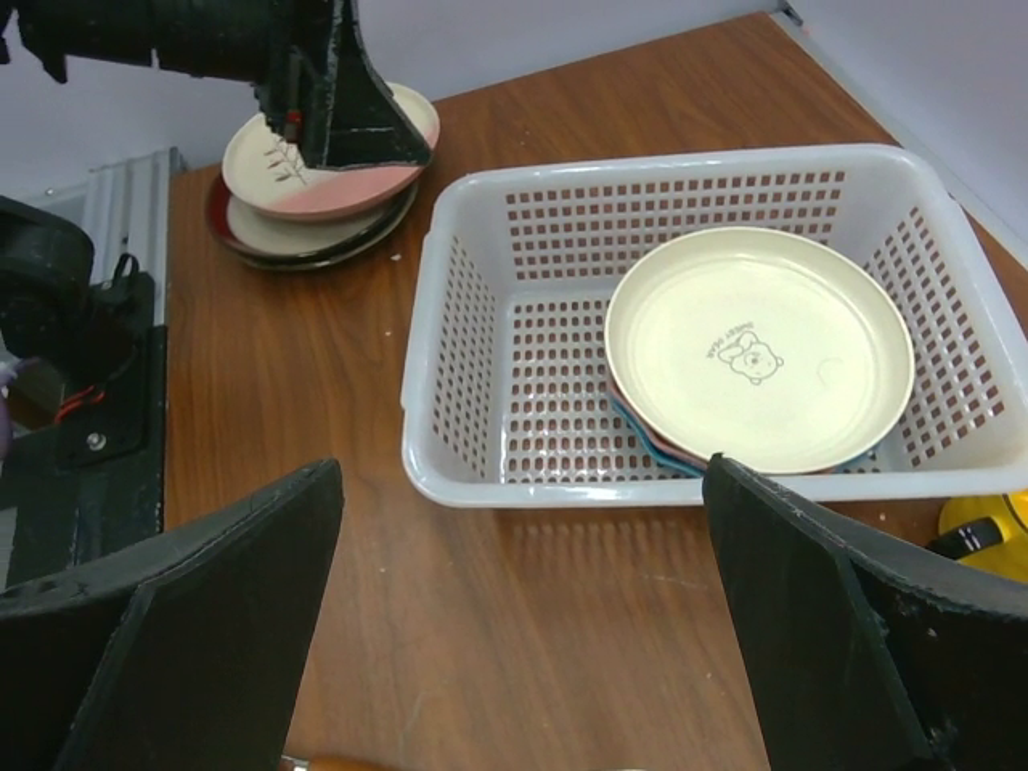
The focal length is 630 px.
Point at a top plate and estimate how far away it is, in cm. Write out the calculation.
Position in the image: (758, 349)
Endpoints: (609, 314), (911, 384)
Span in the image = sqrt((911 - 609)^2 + (384 - 314)^2) = 310 px
Actual span ≈ 19.6 cm
Depth = focal length * actual span / span in the image = 630 * 19.6 / 310 = 39.8 cm
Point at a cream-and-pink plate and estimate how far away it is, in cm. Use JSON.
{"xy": [265, 175], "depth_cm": 58.5}
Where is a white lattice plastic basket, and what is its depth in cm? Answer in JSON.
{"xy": [511, 424], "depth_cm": 47.3}
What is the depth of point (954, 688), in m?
0.063
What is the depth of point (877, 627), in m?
0.076
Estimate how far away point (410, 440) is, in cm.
35.9
